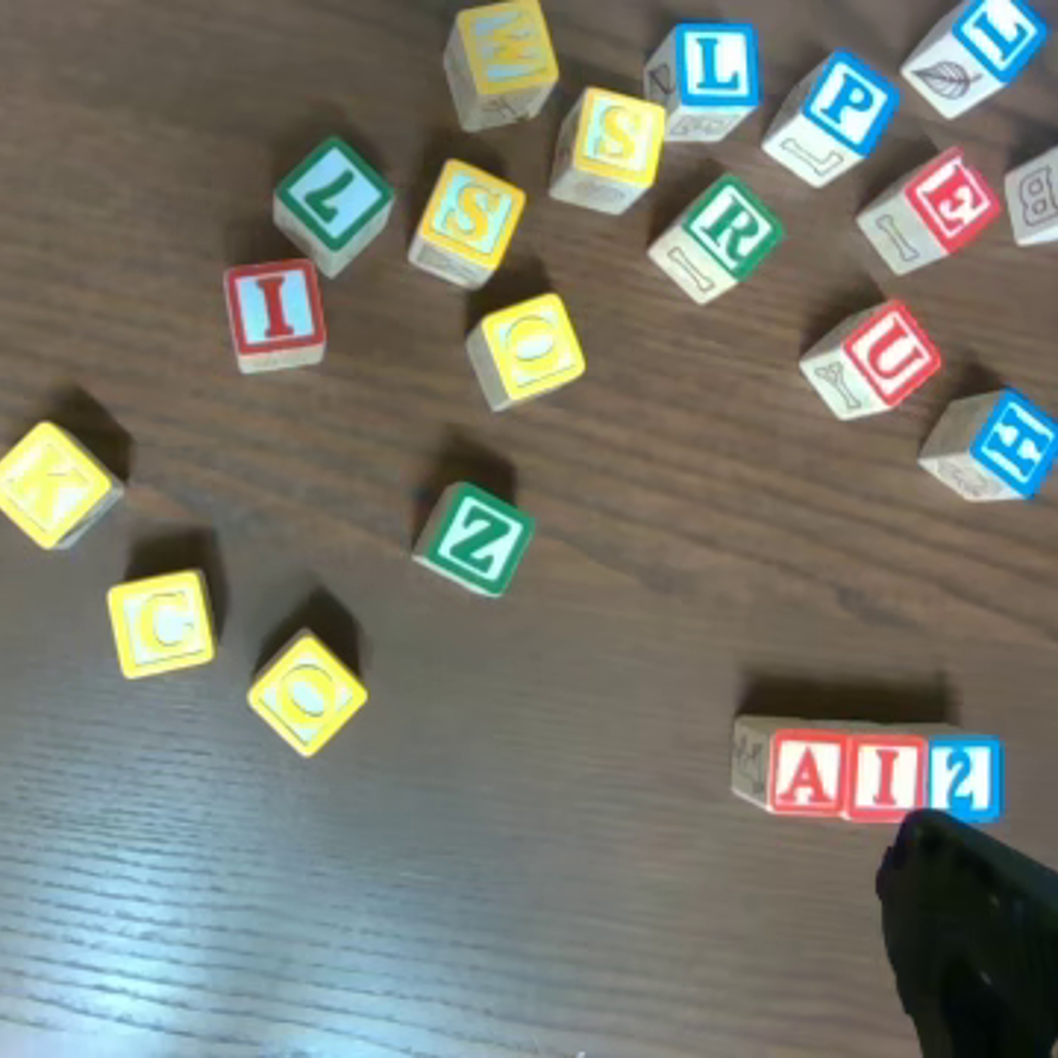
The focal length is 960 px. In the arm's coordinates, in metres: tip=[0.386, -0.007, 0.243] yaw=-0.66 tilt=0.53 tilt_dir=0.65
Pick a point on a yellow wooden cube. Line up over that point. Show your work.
Yellow wooden cube: pixel (304, 695)
Spot straight below the gripper: (300, 665)
Error right in the picture ≈ 0.001 m
Error up in the picture ≈ -0.009 m
Picture right, in the arm's axes = (cos(yaw), sin(yaw)) = (cos(-0.66), sin(-0.66)) = (0.790, -0.613)
Picture up, in the arm's axes = (-sin(yaw), cos(yaw)) = (0.613, 0.790)
Move = error right · picture right + error up · picture up = 0.001 · (0.790, -0.613) + (-0.009) · (0.613, 0.790) = (-0.005, -0.008) m
New position = tip + move = (0.386, -0.007) + (-0.005, -0.008) = (0.381, -0.015) m
Length of the move = √((-0.005)² + (-0.008)²) = 0.009 m
Already lined up (within 0.02 m)? 0.009 < 0.02, so yes
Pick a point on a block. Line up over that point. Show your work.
Block: pixel (51, 486)
Spot straight below the gripper: (300, 665)
Error right in the picture ≈ -0.081 m
Error up in the picture ≈ 0.056 m
Picture right, in the arm's axes = (cos(yaw), sin(yaw)) = (cos(-0.66), sin(-0.66)) = (0.790, -0.613)
Picture up, in the arm's axes = (-sin(yaw), cos(yaw)) = (0.613, 0.790)
Move = error right · picture right + error up · picture up = -0.081 · (0.790, -0.613) + 0.056 · (0.613, 0.790) = (-0.030, 0.094) m
New position = tip + move = (0.386, -0.007) + (-0.030, 0.094) = (0.356, 0.087) m
Length of the move = √((-0.030)² + 0.094²) = 0.099 m
Already lined up (within 0.02 m)? 0.099 ≥ 0.02, so no
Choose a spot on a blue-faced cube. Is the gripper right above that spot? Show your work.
Blue-faced cube: pixel (997, 439)
Spot straight below the gripper: (300, 665)
Error right in the picture ≈ 0.252 m
Error up in the picture ≈ 0.083 m
Picture right, in the arm's axes = (cos(yaw), sin(yaw)) = (cos(-0.66), sin(-0.66)) = (0.790, -0.613)
Picture up, in the arm's axes = (-sin(yaw), cos(yaw)) = (0.613, 0.790)
Move = error right · picture right + error up · picture up = 0.252 · (0.790, -0.613) + 0.083 · (0.613, 0.790) = (0.250, -0.089) m
New position = tip + move = (0.386, -0.007) + (0.250, -0.089) = (0.636, -0.096) m
Length of the move = √(0.250² + (-0.089)²) = 0.265 m
Lined up (within 0.02 m)? 0.265 ≥ 0.02, so no
